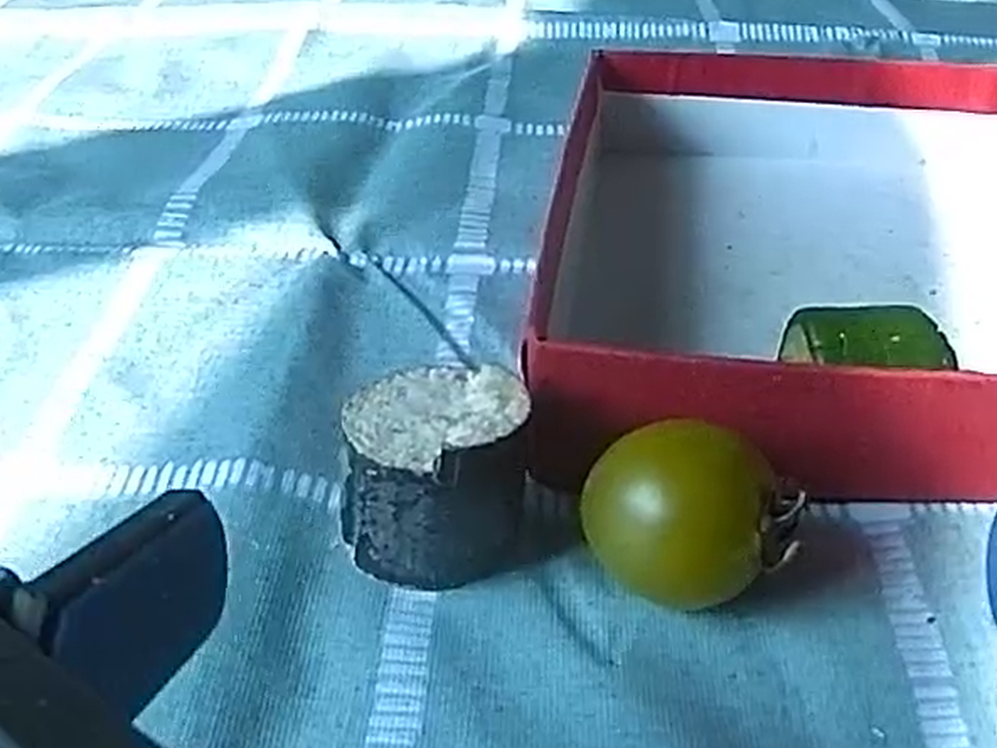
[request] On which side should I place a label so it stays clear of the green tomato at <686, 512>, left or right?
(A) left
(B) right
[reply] (A) left
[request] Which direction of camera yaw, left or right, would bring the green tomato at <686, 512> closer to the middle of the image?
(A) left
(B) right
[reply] (B) right
